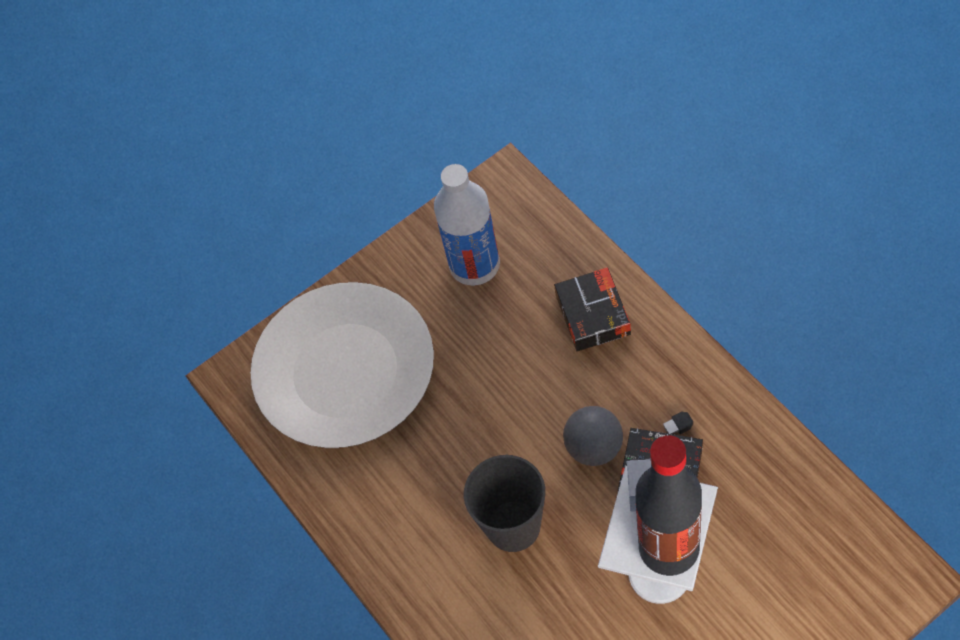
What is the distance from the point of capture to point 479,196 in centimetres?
166.3

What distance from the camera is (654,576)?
142.5cm

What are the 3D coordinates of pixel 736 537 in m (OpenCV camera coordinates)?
(0.278, 0.236, 1.587)

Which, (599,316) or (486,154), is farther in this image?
(486,154)

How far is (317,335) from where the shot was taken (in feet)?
5.796

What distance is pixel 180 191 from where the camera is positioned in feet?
9.281

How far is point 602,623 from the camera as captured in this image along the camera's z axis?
1.558 meters

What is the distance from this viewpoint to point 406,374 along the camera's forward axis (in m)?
1.721

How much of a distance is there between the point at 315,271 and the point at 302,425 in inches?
40.63

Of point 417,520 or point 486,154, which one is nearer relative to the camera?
point 417,520

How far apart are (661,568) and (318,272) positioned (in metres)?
1.415

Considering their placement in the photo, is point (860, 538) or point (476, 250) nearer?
point (860, 538)

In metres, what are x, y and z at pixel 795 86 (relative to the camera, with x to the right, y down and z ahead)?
(0.600, -0.444, 2.781)

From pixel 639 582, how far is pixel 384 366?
1.313ft

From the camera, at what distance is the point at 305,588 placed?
2406 millimetres

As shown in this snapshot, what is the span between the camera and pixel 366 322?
1.766 meters

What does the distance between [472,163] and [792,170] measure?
1.956 feet
